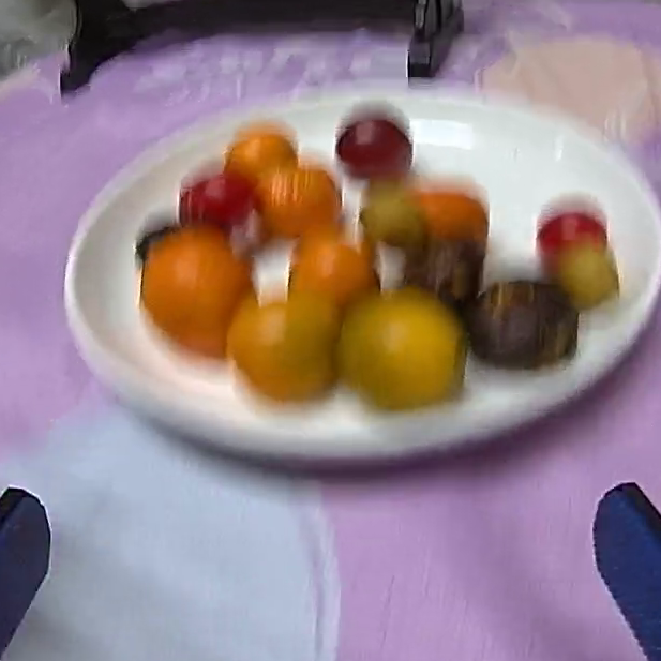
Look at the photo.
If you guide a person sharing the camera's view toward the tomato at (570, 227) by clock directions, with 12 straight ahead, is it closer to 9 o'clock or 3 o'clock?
3 o'clock

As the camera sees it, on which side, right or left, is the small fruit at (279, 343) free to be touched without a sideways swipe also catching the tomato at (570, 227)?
left

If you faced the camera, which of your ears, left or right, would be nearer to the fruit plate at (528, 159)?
left

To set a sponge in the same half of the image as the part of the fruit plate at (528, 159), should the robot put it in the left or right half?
right

